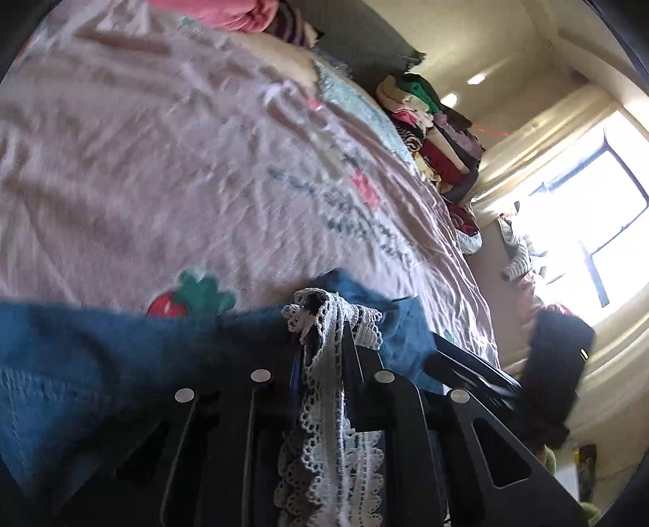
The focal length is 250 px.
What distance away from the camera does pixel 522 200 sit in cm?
167.5

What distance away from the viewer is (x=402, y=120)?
1.379 metres

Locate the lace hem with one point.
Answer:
(325, 405)

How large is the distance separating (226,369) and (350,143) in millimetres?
384

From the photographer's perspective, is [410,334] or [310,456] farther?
[410,334]

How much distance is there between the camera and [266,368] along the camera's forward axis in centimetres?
8.1

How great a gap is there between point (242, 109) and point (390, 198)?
280mm

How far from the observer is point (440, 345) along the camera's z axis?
21.0 cm

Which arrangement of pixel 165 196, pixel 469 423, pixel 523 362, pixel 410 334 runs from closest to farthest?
pixel 469 423 → pixel 165 196 → pixel 410 334 → pixel 523 362

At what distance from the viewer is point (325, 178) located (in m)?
0.260

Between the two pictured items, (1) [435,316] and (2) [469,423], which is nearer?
(2) [469,423]

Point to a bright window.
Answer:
(588, 227)

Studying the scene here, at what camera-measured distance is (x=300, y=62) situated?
702 mm

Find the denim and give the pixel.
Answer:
(81, 365)

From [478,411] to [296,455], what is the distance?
0.073 m

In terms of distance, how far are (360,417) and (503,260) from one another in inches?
74.17

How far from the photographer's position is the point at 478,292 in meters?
0.501

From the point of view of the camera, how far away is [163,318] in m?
0.091

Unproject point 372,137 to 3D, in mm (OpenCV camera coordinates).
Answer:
(121, -309, 530)

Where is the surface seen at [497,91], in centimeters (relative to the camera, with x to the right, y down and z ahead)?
(179.6, -180.5, 157.9)
